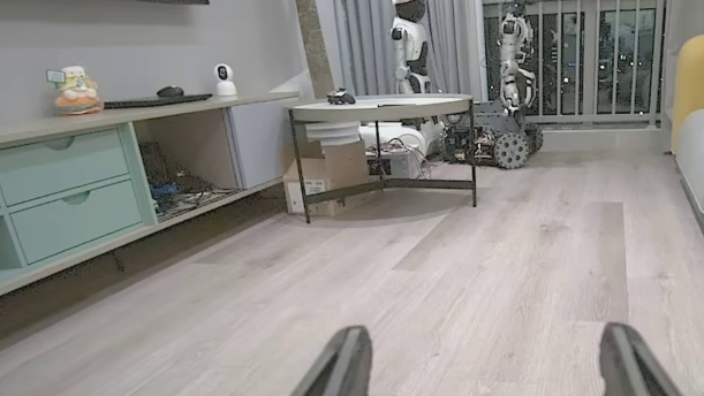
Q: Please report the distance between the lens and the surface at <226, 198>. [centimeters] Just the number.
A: 227.2
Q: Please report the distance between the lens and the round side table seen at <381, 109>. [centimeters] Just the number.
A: 230.9
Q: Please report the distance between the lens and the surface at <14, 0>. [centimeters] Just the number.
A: 199.3
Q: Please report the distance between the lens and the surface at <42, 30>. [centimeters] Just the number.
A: 206.1
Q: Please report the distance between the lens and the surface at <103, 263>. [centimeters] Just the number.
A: 227.0
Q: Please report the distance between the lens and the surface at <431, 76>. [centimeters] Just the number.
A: 377.7
